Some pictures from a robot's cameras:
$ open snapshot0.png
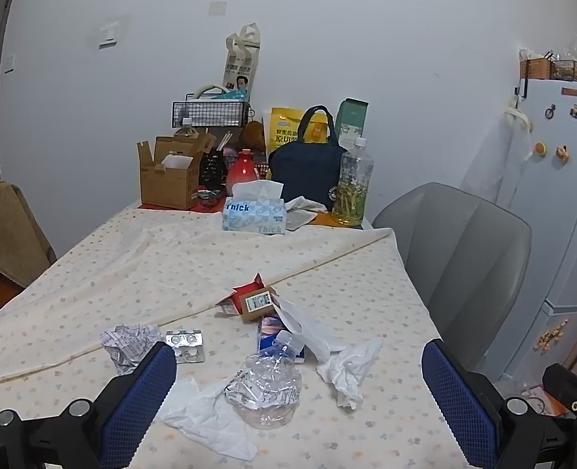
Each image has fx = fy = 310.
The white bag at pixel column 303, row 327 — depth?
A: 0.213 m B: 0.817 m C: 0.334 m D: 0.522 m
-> C
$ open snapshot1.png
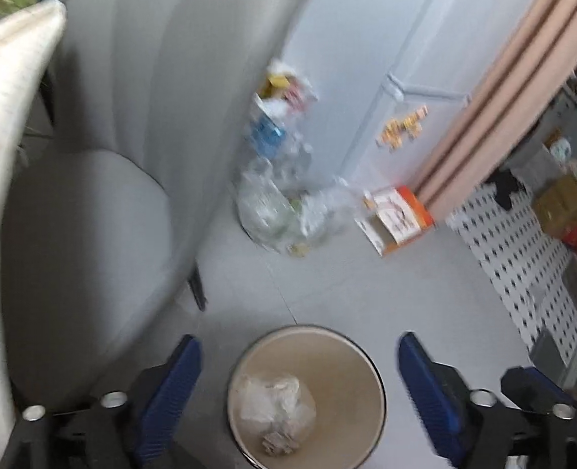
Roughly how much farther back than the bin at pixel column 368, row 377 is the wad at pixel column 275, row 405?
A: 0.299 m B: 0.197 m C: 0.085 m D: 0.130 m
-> D
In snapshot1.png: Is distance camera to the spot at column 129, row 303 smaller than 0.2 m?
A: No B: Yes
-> A
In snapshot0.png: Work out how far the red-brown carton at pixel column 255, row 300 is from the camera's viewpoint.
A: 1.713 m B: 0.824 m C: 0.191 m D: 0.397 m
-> D
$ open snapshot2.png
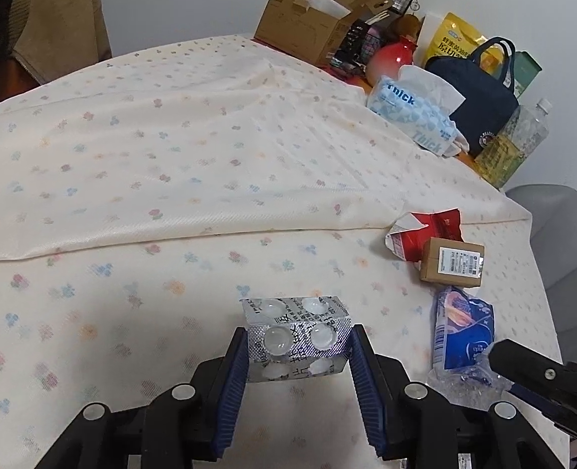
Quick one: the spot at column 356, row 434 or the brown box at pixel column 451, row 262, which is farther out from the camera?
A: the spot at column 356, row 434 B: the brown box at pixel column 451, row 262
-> B
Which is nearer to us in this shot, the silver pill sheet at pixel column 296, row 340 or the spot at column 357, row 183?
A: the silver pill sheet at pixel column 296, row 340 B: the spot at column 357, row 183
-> A
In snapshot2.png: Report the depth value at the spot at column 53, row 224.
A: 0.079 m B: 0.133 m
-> B
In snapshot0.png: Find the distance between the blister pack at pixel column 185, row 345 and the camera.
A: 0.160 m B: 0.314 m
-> B
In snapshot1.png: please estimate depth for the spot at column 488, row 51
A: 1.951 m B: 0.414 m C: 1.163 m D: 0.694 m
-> D
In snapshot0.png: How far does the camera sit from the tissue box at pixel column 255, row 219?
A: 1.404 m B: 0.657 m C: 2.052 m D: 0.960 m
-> B
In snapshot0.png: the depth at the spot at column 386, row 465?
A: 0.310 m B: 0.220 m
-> B
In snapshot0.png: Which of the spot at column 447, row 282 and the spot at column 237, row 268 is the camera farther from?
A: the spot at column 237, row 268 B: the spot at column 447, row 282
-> B
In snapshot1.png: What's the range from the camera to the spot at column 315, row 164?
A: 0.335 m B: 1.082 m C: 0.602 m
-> B
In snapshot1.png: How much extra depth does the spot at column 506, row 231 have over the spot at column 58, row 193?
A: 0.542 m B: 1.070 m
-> B
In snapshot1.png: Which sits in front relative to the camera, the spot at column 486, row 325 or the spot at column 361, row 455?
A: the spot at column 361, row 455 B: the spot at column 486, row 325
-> A
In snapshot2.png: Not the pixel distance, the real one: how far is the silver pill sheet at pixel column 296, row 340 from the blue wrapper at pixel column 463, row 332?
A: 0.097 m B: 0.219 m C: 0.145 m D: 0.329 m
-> C
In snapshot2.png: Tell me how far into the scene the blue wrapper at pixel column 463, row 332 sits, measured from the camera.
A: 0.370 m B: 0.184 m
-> B
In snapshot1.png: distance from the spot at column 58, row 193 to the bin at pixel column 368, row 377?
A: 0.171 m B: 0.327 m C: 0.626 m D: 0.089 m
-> C
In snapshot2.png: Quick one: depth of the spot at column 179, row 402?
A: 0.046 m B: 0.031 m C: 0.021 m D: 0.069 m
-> D
